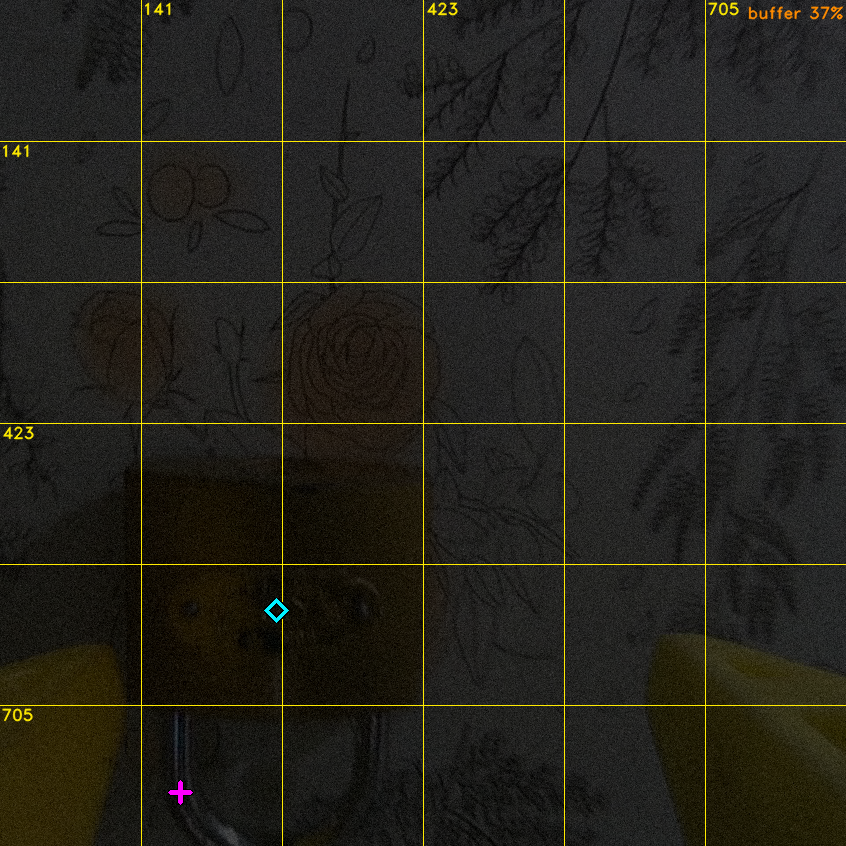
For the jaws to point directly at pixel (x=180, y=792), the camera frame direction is down.
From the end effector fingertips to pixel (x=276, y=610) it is 0.021 metres.
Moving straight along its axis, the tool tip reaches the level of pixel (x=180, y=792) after 0.009 metres.
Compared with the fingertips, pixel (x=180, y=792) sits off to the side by 0.035 metres left.
